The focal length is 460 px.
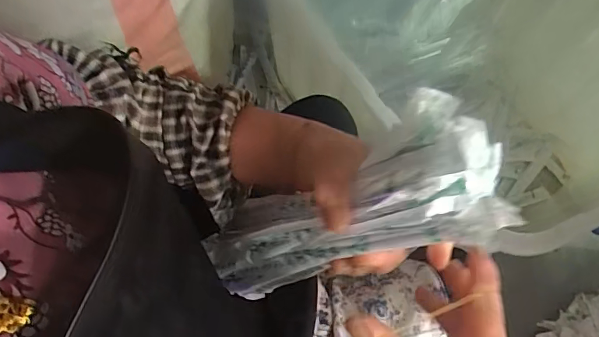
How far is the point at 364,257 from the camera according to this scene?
0.305 m

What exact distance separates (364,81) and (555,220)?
0.565 metres

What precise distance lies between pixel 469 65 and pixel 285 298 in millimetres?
831

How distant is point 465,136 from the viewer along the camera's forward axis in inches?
9.74

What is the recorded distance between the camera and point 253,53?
1130mm

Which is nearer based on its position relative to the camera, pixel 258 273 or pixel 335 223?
pixel 335 223

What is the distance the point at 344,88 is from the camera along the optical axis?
1081 mm

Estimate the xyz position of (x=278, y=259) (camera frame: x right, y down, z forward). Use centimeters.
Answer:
(-1.6, 7.0, 35.7)

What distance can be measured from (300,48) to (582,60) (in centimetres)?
56.9

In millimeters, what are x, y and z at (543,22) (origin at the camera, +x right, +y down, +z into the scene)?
(473, -283, 894)

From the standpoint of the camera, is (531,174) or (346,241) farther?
(531,174)

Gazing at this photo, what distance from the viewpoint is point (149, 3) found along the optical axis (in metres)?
0.793

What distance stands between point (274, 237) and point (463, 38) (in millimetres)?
867

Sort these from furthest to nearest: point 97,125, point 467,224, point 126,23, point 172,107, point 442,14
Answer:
point 442,14 → point 126,23 → point 172,107 → point 467,224 → point 97,125

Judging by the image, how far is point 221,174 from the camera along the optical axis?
381 millimetres

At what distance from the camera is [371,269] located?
1.026ft

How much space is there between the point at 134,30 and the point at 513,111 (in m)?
0.818

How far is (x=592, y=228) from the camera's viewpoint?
41.51 inches

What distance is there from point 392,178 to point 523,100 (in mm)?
889

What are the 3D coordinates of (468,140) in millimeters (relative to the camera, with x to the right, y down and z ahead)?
(90, -15, 245)

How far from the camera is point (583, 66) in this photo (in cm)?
93.4

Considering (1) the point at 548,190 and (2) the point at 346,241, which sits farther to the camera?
(1) the point at 548,190

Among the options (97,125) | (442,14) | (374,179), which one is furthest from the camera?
(442,14)
